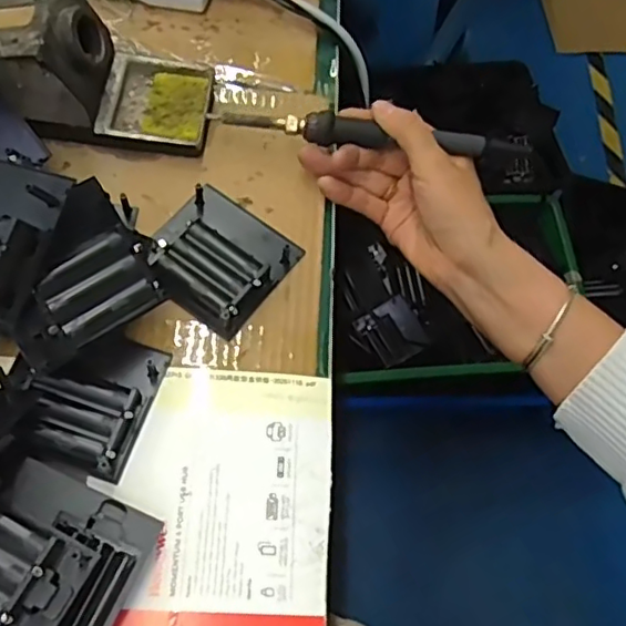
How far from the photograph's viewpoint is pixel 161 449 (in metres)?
0.359

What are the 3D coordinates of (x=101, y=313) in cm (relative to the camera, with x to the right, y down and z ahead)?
(-11.0, 0.0, 33.9)

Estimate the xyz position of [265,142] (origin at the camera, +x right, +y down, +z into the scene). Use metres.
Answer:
(-0.033, -0.118, 0.454)

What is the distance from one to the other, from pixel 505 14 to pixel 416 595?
1.327m

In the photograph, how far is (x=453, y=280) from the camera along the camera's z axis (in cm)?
41.8

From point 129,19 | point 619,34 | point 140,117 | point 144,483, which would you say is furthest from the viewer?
point 619,34

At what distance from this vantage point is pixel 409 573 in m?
1.134

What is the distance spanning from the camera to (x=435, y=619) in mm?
1107

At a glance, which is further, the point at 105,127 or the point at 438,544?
the point at 438,544

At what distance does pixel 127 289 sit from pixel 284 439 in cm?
11.9

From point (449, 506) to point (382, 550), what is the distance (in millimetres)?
141

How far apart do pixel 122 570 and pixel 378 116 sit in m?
0.304

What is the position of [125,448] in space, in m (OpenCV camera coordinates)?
(-0.102, 0.074, 0.356)

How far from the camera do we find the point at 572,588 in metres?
1.032

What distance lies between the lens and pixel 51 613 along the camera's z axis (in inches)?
11.68

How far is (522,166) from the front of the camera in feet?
3.357

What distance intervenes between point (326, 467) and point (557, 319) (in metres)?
0.163

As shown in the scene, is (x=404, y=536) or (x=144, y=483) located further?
(x=404, y=536)

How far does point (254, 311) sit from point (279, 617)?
17.0 cm

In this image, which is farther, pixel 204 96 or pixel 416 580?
pixel 416 580

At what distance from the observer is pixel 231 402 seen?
373 mm

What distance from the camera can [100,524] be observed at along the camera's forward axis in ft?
1.065

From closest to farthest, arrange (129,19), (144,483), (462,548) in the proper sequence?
(144,483) → (129,19) → (462,548)
